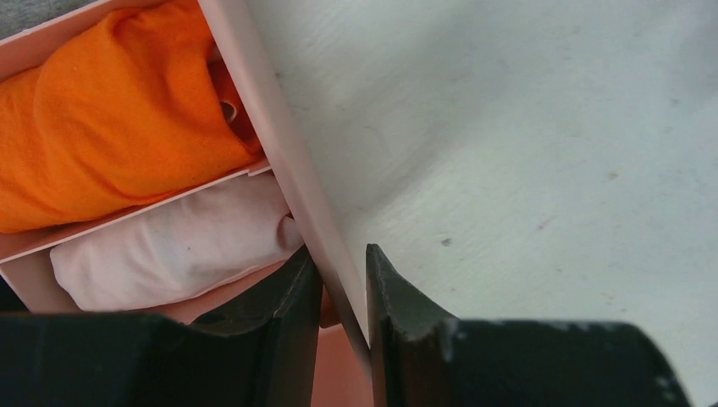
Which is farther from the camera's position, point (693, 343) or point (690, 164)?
point (693, 343)

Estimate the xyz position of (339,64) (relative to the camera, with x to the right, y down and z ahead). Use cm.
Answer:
(-0.8, -6.7, 17.2)

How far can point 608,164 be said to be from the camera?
190 millimetres

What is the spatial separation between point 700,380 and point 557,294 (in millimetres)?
128

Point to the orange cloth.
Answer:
[110, 110]

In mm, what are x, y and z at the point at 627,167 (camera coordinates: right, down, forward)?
(143, -21, 191)

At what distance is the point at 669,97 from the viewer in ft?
0.587

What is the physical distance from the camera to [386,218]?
19.9 centimetres

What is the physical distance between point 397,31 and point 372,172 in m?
0.067

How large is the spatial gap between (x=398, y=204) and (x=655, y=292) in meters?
0.168

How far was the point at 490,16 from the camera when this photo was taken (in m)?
0.166

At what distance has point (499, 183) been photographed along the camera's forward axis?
19.3 centimetres

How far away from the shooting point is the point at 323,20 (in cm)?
16.5

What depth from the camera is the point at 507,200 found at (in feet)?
0.645

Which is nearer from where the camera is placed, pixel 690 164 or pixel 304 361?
pixel 304 361

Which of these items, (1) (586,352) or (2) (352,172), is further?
(2) (352,172)

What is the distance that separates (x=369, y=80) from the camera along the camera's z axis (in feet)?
0.573

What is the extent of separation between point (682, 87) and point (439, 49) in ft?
0.402
